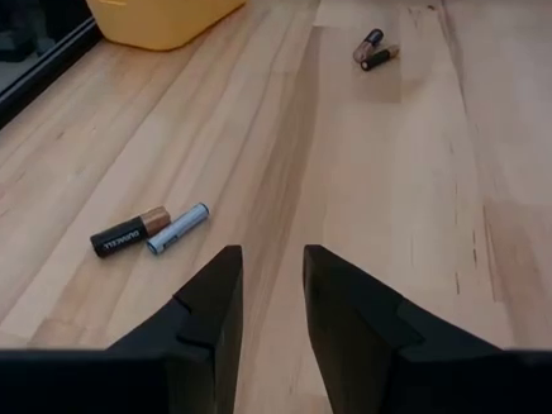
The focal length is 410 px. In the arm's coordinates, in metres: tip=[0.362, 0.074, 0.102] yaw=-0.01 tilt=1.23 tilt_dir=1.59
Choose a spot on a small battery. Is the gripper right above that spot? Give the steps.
Small battery: pixel (196, 214)
Where the gripper would land: below the image
Error right in the image ≈ -0.040 m
Error up in the image ≈ 0.116 m
Image right, in the arm's axes = (cos(yaw), sin(yaw)) = (cos(-0.01), sin(-0.01)) = (1.000, -0.010)
Image up, in the arm's axes = (-sin(yaw), cos(yaw)) = (0.010, 1.000)
Move = error right × image right + error up × image up = -0.040 × (1.000, -0.010) + 0.116 × (0.010, 1.000) = (-0.039, 0.116) m
Goal = tip + move = (0.362, 0.074) + (-0.039, 0.116) = (0.323, 0.190) m
Distance to move = √((-0.039)² + 0.116²) = 0.122 m
Lined up (within 0.02 m)? 0.122 ≥ 0.02, so no
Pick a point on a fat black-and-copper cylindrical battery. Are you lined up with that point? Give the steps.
Fat black-and-copper cylindrical battery: pixel (125, 233)
Where the gripper would land: below the image
Error right in the image ≈ -0.082 m
Error up in the image ≈ 0.102 m
Image right, in the arm's axes = (cos(yaw), sin(yaw)) = (cos(-0.01), sin(-0.01)) = (1.000, -0.010)
Image up, in the arm's axes = (-sin(yaw), cos(yaw)) = (0.010, 1.000)
Move = error right × image right + error up × image up = -0.082 × (1.000, -0.010) + 0.102 × (0.010, 1.000) = (-0.081, 0.103) m
Goal = tip + move = (0.362, 0.074) + (-0.081, 0.103) = (0.281, 0.177) m
Distance to move = √((-0.081)² + 0.103²) = 0.131 m
Lined up (within 0.02 m)? 0.131 ≥ 0.02, so no
